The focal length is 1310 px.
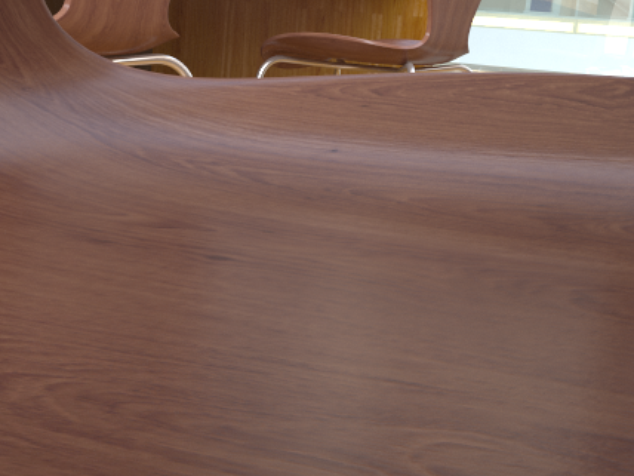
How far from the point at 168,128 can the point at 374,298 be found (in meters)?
0.16

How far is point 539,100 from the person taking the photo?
1.26 feet

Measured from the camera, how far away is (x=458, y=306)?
22cm

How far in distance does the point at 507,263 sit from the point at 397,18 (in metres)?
2.69

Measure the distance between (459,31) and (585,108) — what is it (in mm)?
1998

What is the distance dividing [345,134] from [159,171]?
68 mm

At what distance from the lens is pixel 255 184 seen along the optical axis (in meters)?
0.33

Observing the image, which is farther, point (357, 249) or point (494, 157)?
point (494, 157)

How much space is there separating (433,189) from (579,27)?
263 cm

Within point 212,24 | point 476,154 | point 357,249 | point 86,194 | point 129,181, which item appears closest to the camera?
point 357,249

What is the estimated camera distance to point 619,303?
229 millimetres

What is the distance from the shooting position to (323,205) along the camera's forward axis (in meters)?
0.32

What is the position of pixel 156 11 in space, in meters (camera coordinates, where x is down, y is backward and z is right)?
(-0.26, -1.51, -0.19)

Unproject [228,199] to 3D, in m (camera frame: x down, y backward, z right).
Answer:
(-0.01, -0.31, -0.02)

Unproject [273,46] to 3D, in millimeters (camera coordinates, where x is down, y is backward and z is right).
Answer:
(-337, -2306, -77)

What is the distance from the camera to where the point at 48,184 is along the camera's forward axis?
299 mm

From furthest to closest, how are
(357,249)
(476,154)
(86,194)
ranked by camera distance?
(476,154) > (86,194) > (357,249)

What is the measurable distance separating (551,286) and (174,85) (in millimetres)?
178

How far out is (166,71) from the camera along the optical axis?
321 centimetres

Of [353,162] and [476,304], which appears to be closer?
[476,304]

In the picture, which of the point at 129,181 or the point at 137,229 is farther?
the point at 129,181

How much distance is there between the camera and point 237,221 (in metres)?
0.29

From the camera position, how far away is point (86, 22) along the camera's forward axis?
4.62 feet
